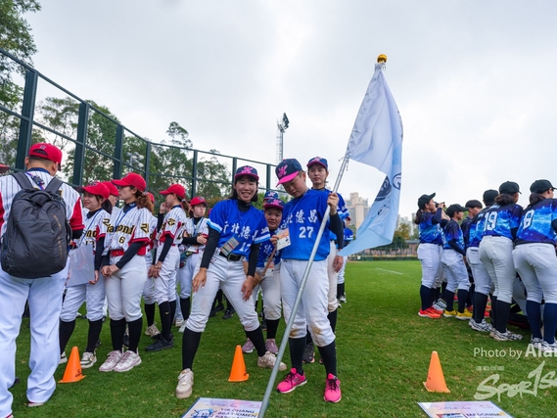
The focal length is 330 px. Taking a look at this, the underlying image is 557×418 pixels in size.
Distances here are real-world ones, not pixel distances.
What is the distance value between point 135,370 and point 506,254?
5.22 metres

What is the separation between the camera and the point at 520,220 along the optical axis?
4.74m

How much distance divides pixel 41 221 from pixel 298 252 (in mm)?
2090

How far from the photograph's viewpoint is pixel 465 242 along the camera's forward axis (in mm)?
6795

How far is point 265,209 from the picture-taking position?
450 cm

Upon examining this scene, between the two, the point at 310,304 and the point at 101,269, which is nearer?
the point at 310,304

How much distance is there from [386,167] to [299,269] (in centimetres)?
139

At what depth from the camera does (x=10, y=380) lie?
261 centimetres

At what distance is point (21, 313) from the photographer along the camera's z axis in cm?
274

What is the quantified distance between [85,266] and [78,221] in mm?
952

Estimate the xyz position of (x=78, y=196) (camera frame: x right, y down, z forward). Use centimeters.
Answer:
(-194, -12, 323)

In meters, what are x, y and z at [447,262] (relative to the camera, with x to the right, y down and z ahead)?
(3.29, 1.05, 6.32)

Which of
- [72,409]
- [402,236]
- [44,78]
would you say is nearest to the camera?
[72,409]

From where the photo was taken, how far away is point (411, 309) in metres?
7.00

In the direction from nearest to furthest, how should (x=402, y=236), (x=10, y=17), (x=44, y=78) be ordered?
(x=44, y=78) → (x=10, y=17) → (x=402, y=236)

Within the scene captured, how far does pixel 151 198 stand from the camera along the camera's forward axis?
4.27 metres

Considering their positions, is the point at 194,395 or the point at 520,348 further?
the point at 520,348

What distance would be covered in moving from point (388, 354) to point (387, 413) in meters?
1.50

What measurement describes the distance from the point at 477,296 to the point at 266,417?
445 cm

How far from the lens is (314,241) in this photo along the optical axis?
3130mm

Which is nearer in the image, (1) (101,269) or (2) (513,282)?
(1) (101,269)

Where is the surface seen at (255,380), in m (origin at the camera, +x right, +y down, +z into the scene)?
(-0.24, 1.76, 3.38)

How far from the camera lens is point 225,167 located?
12.4 m
